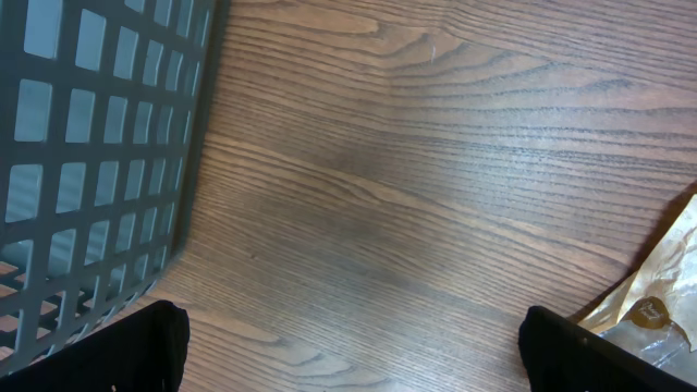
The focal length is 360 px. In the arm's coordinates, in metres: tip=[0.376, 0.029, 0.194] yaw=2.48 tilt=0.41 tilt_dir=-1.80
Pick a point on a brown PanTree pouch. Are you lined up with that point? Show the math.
Brown PanTree pouch: pixel (643, 319)
Spot straight below the gripper: (393, 217)
Gap right in the image ≈ 0.175 m
Gap up in the image ≈ -0.062 m
Image right, in the arm's axes = (cos(yaw), sin(yaw)) = (cos(2.48), sin(2.48)) = (-0.789, 0.614)
Image up, in the arm's axes = (-sin(yaw), cos(yaw)) = (-0.614, -0.789)
Move = gap right × image right + gap up × image up = 0.175 × (-0.789, 0.614) + (-0.062) × (-0.614, -0.789) = (-0.100, 0.156) m
New position = tip + move = (0.376, 0.029) + (-0.100, 0.156) = (0.276, 0.185) m
Distance to move = √((-0.100)² + 0.156²) = 0.185 m
Lined up (within 0.02 m)? 0.185 ≥ 0.02, so no
